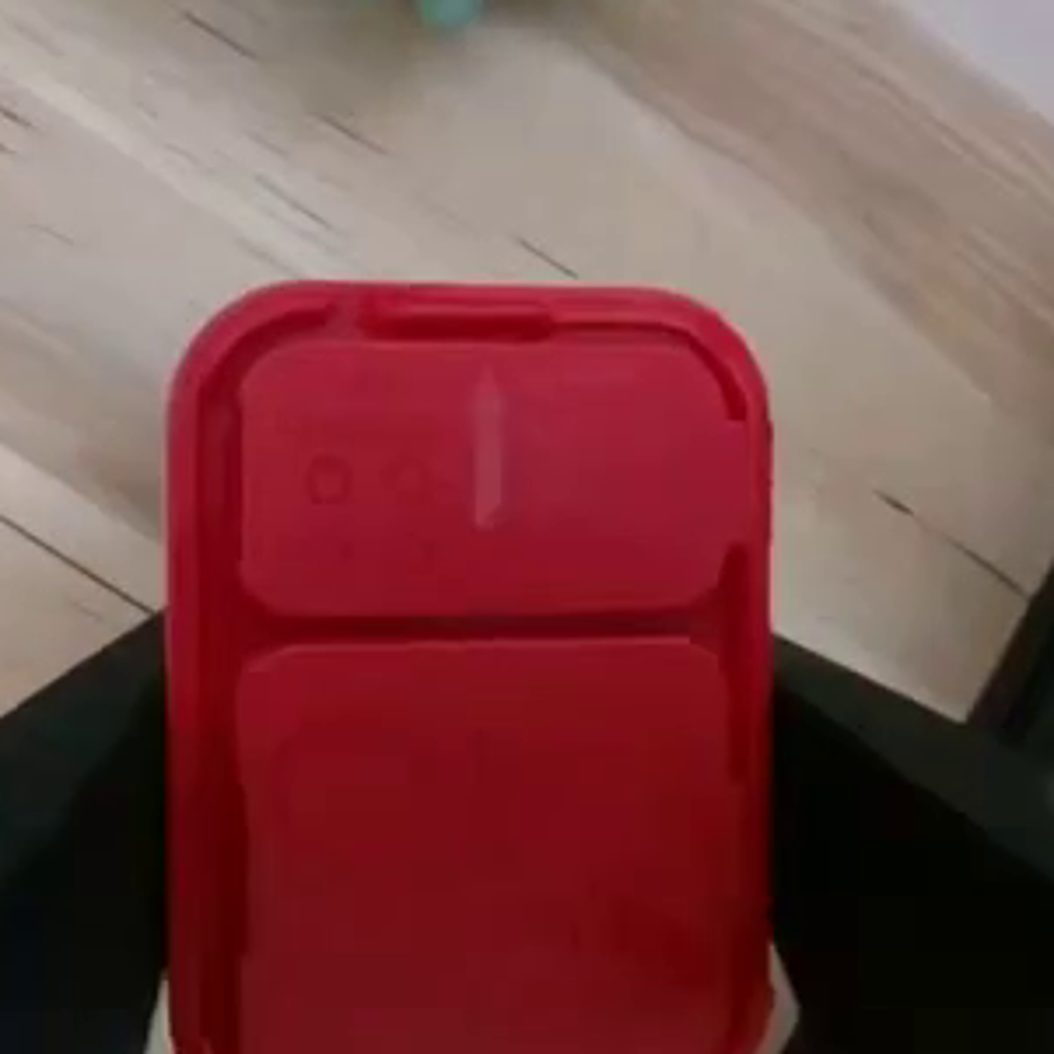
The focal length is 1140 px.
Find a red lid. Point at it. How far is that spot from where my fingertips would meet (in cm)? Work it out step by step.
Where the fingertips would meet: at (471, 667), depth ≈ 10.9 cm
Red lid: at (467, 467), depth ≈ 8.5 cm
Ahead = object depth − fingertip depth = 8.5 − 10.9 = -2.4 cm
Right of the fingertips ≈ -0.3 cm
Down from the fingertips ≈ -1.9 cm
Total distance = √(ahead² + right² + down²) = √((-2.4)² + (-0.3)² + (-1.9)²) = 3.1 cm
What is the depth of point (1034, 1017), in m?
0.063
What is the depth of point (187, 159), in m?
0.166
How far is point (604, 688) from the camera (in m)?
0.085
